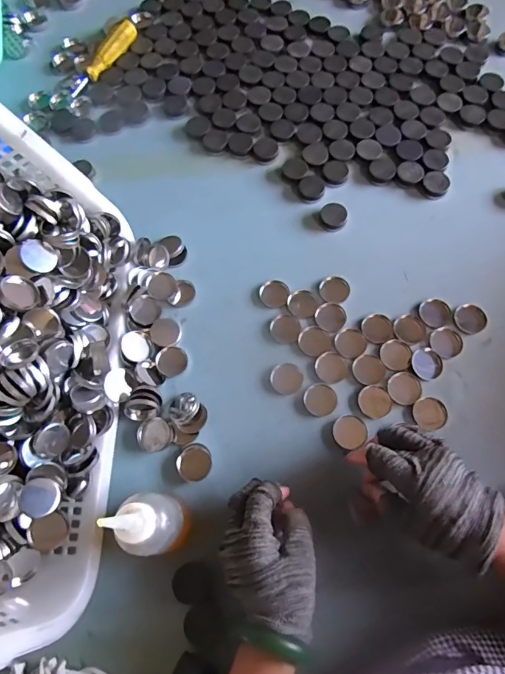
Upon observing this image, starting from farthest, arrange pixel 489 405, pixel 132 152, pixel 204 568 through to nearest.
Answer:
pixel 132 152
pixel 489 405
pixel 204 568

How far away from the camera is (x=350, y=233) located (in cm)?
53.4

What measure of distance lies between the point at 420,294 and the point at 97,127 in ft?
1.60

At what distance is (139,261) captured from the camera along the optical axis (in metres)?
0.52

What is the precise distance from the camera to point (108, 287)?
1.652ft

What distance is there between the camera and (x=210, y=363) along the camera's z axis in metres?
0.49

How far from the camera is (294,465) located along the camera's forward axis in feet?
1.47

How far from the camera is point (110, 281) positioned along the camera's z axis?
1.666 feet

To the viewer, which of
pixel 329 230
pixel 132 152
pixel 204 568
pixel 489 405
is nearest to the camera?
pixel 204 568

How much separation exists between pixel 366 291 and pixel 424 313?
6.8 centimetres

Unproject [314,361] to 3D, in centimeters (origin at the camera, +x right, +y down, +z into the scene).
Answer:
(6.7, 2.7, 47.1)

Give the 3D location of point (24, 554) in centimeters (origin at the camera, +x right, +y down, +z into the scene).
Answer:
(-20.6, 19.6, 39.3)

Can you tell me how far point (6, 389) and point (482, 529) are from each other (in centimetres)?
41.7

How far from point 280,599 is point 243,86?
62.4 centimetres

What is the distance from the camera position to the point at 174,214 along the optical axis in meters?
0.57

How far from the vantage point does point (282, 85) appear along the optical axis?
2.012 feet

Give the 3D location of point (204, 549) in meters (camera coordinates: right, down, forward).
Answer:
(-0.046, 0.205, 0.423)

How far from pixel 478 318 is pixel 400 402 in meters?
0.13

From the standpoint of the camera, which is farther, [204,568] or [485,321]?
[485,321]

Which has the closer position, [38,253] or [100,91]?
[38,253]

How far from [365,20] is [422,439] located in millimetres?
635

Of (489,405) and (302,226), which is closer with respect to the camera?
(489,405)

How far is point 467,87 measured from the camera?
597 millimetres
